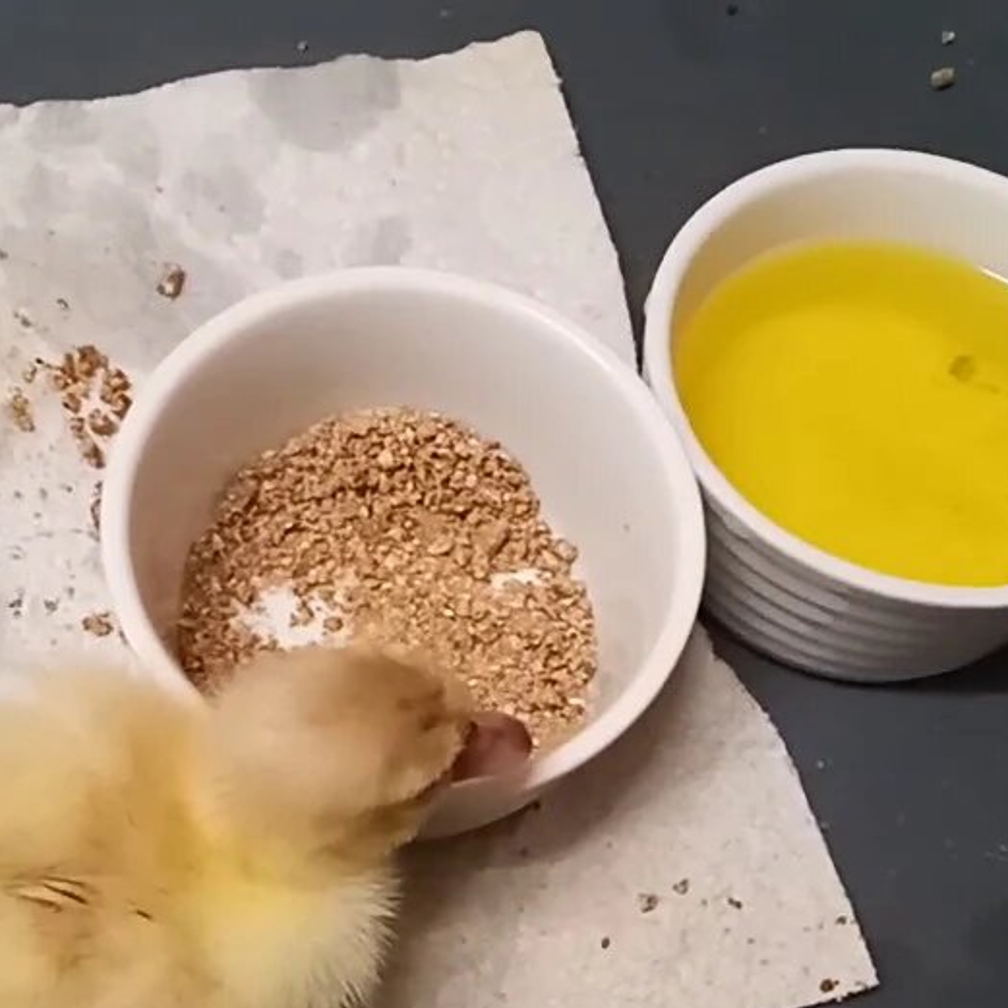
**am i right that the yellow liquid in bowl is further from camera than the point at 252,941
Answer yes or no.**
yes

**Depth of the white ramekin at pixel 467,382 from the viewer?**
432 mm

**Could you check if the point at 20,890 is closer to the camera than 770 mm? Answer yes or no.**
yes

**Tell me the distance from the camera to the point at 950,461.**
451 mm

